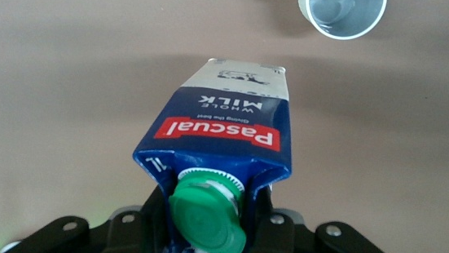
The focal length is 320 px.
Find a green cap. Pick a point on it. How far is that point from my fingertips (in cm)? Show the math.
Where the fingertips would meet: at (213, 204), depth: about 16.4 cm
Green cap: at (206, 199), depth: about 12.3 cm
Forward = object depth - fingertip depth = 12.3 - 16.4 = -4.1 cm
Right of the fingertips: about 0.0 cm
Down from the fingertips: about -1.8 cm
Distance = sqrt(forward^2 + right^2 + down^2) = sqrt((-4.1)^2 + 0.0^2 + (-1.8)^2) = 4.5 cm
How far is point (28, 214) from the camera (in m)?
0.575
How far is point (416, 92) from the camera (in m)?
0.452
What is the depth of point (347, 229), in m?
0.109
